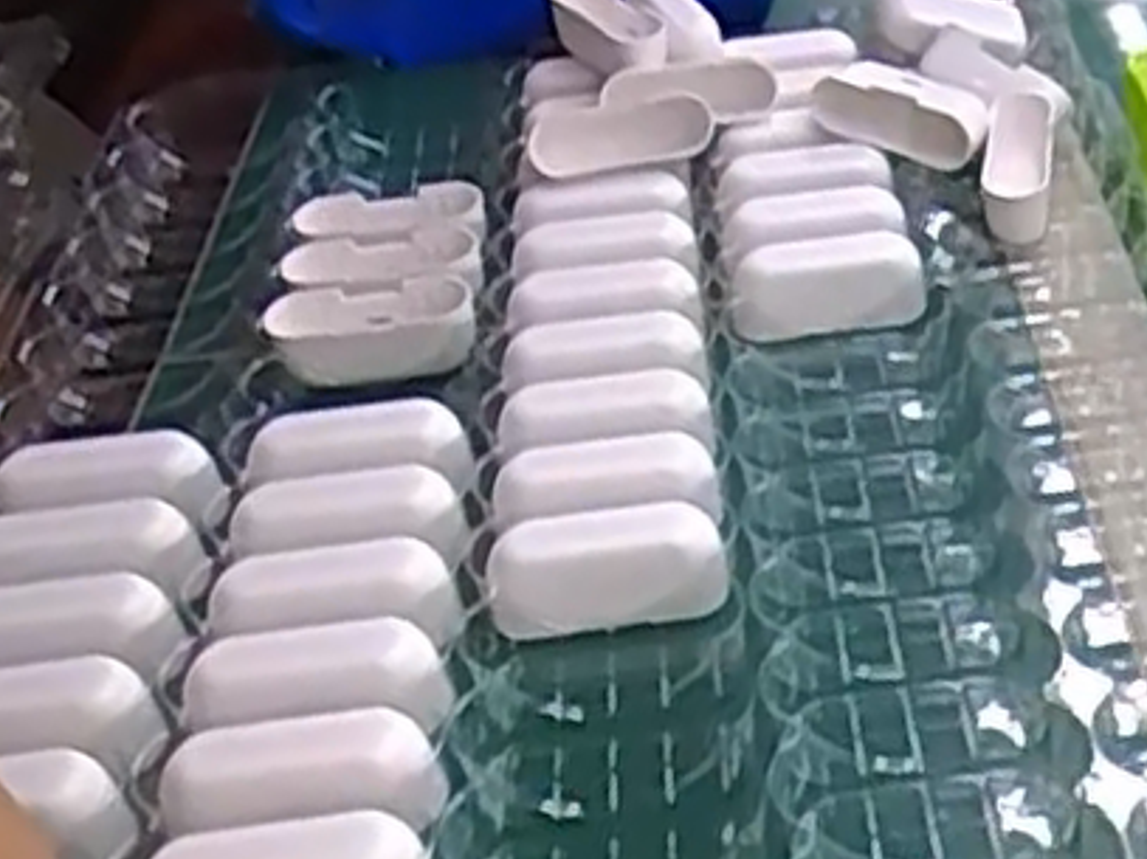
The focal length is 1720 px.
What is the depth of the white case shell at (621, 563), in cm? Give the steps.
Endpoints: (485, 586), (726, 555)
True size ≈ 6.7 cm
Size in the image = sqrt((726 - 485)^2 + (586 - 555)^2) = 243 px
Depth = focal length * true size / size in the image = 1720 * 6.7 / 243 = 47.4 cm
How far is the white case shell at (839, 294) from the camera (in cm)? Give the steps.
Endpoints: (727, 299), (924, 275)
True size ≈ 6.6 cm
Size in the image = sqrt((924 - 727)^2 + (299 - 275)^2) = 198 px
Depth = focal length * true size / size in the image = 1720 * 6.6 / 198 = 57.3 cm
